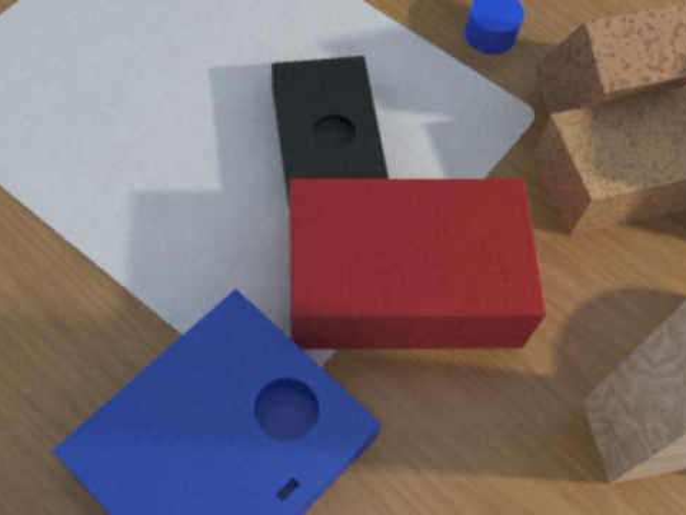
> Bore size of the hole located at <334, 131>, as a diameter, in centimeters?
3.0
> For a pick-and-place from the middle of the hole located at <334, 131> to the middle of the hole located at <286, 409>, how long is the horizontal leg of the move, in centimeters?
20.3
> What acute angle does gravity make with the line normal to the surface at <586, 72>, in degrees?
90
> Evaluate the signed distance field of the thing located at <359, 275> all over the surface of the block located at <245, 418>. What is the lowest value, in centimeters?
0.4
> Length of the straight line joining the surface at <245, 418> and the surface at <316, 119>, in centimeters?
22.1
